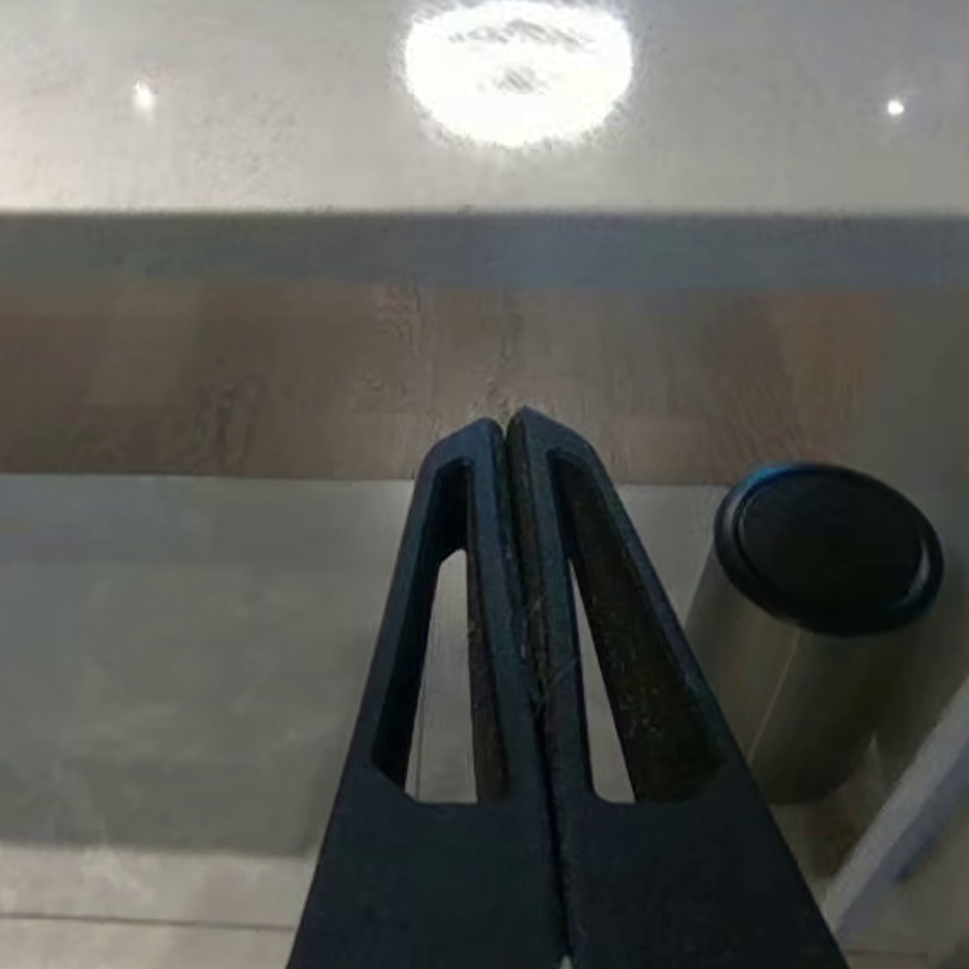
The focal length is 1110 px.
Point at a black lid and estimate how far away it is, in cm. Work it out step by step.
Pixel: (822, 538)
Edges: (715, 549), (940, 549)
Apparent span = 940 - 715 = 225 px
Real span ≈ 20.1 cm
Distance from the camera = focal length × real span / apparent span = 1110 × 20.1 / 225 = 99.2 cm
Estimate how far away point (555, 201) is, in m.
0.453
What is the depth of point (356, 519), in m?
1.412
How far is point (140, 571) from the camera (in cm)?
136.6
